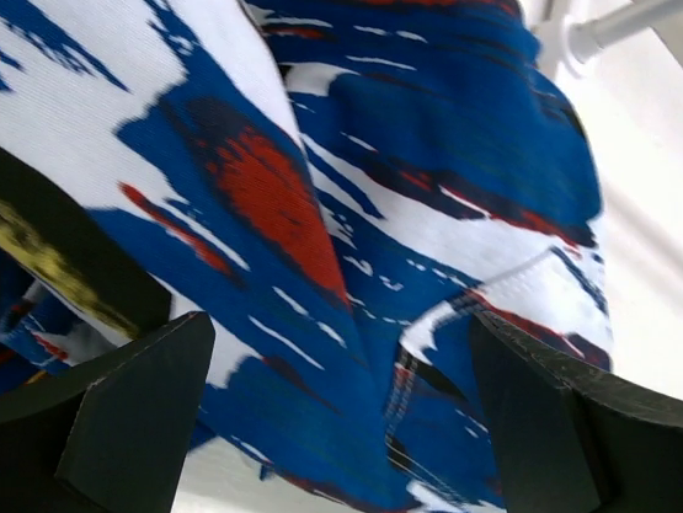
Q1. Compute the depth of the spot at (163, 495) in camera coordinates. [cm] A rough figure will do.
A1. It's about 11 cm away.

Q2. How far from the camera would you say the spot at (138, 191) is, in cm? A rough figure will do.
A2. I'd say 14 cm.

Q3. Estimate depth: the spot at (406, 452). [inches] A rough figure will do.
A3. The depth is 9 in.

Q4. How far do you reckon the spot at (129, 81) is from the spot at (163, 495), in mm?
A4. 111 mm or so.

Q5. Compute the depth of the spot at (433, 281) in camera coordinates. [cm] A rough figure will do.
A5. Somewhere near 20 cm.

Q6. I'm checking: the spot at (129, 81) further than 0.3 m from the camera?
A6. no

